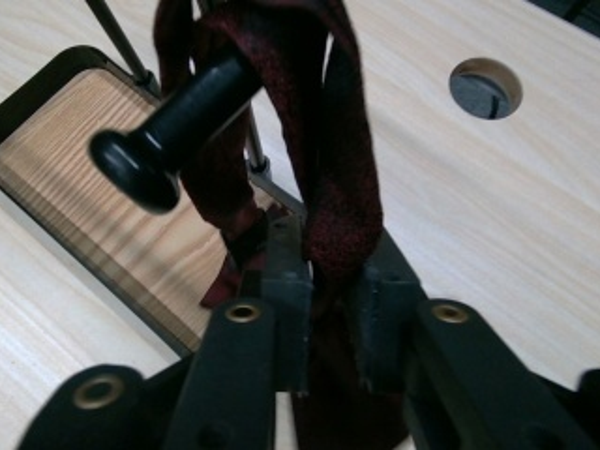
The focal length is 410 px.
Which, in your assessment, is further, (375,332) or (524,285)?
(524,285)

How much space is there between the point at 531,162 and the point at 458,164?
0.047 metres

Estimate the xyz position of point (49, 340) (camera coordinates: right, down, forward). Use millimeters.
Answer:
(-142, 65, 225)

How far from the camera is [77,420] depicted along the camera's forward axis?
52 mm

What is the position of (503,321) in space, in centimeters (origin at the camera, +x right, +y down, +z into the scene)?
(11.5, 5.5, 23.4)

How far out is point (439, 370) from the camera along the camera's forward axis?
6.2cm

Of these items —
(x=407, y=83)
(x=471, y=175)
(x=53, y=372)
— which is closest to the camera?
(x=53, y=372)

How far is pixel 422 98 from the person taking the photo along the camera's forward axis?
0.914 feet

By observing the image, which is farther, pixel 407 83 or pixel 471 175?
pixel 407 83

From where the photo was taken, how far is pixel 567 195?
259mm

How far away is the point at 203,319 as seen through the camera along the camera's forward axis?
22.3cm

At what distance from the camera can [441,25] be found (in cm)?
29.8

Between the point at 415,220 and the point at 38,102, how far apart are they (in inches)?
9.86

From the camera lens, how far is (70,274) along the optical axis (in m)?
0.237

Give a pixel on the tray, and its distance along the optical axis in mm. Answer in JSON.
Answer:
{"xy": [81, 179], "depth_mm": 246}

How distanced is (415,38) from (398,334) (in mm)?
272

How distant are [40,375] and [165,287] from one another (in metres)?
0.084

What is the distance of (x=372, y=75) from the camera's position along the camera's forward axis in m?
0.284

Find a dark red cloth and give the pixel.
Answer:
(332, 122)
